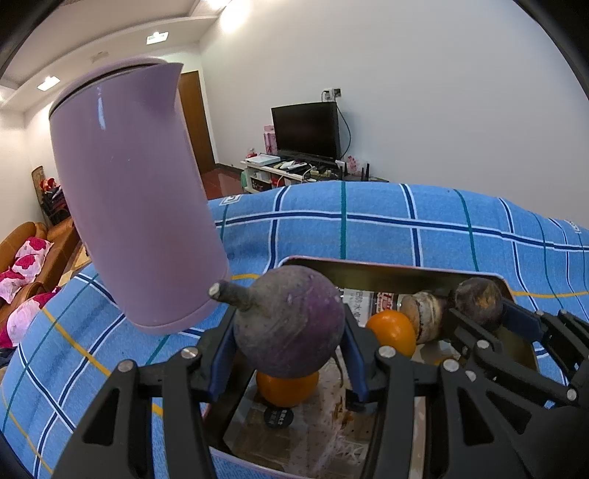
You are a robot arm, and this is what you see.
Input: For this image, determine the depth of the tall lilac kettle @ (x=133, y=206). [inches]
Output: 5.0
Input: depth of the stubby stem @ (x=230, y=294)
[inches]
Output: 3.2
Input: How far is the metal tin @ (x=390, y=269) to the stubby stem @ (x=230, y=294) in inches?
Output: 5.2
Input: Identify whichever of point (x=440, y=296) and the metal tin @ (x=390, y=269) lies farther from the camera.
Output: metal tin @ (x=390, y=269)
Input: How far does point (x=390, y=222) lie from the point of view of this shot in inches?
Output: 8.9
Input: What depth would a depth sensor at the camera report for point (x=356, y=256) in inches?
Output: 8.6
Input: Which is nearer to us in this shot, point (x=113, y=129) or point (x=242, y=76)?
Output: point (x=113, y=129)
Input: Has point (x=324, y=341) got more than 6 inches of space between it and the camera? Answer yes or no.
Output: no
